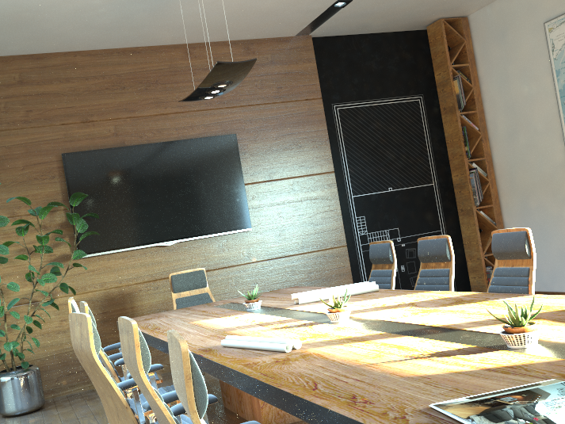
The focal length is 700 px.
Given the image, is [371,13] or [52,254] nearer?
[52,254]

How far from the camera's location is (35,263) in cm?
741

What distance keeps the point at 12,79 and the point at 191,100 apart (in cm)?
277

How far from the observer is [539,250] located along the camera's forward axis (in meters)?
8.73

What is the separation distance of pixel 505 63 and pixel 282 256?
11.9 feet

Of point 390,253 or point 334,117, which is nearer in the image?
point 390,253

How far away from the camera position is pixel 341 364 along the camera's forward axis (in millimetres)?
2808

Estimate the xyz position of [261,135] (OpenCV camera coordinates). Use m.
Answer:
(-0.26, -0.93, 8.50)

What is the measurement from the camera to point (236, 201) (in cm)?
824

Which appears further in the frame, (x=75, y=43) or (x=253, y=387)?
(x=75, y=43)

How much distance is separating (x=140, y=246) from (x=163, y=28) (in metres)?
2.39

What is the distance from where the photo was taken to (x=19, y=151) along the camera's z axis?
24.4ft

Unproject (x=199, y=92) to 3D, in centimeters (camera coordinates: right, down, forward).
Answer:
(-65, -94, 548)

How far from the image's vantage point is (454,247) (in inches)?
374

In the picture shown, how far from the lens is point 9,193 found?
24.2 feet

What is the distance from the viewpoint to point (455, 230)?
31.3 ft

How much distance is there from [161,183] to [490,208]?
429 cm

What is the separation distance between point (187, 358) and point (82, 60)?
6.65m

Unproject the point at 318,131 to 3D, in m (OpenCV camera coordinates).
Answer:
(0.45, -1.00, 8.79)

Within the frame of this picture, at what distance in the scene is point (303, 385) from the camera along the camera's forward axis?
8.30 feet

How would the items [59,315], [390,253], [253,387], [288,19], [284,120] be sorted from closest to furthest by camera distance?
[253,387]
[390,253]
[59,315]
[288,19]
[284,120]

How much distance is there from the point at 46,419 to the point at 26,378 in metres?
0.56

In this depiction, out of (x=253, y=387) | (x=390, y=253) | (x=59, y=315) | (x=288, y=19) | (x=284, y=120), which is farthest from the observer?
(x=284, y=120)
